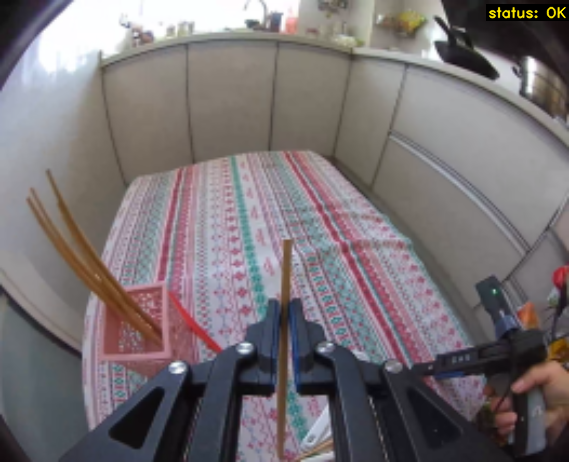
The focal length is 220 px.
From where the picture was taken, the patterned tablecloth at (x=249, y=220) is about 42 cm away.
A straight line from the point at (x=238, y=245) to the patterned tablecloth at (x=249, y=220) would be 7 cm long.
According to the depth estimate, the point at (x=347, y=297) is 32 cm from the camera.
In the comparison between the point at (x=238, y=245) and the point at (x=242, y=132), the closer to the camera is the point at (x=238, y=245).
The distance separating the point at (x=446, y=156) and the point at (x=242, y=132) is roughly 92 cm.
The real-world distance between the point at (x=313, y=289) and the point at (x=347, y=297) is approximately 5 cm.
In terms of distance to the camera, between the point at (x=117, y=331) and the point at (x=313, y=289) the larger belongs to the point at (x=313, y=289).
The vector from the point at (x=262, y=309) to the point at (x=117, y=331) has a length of 19 cm.
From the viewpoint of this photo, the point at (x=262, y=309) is 30 cm away.
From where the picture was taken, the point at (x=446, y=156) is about 57 cm away.
